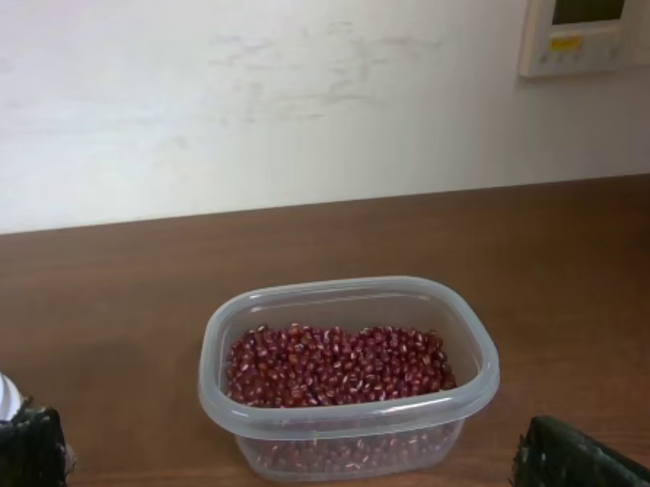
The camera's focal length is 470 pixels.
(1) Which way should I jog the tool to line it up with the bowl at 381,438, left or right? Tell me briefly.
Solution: That's right.
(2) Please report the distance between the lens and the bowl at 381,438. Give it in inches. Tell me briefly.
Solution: About 9.5 inches.
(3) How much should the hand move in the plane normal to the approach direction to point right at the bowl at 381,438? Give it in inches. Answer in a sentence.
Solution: It's 1.7 inches to the right and 4.4 inches down in the gripper's frame.
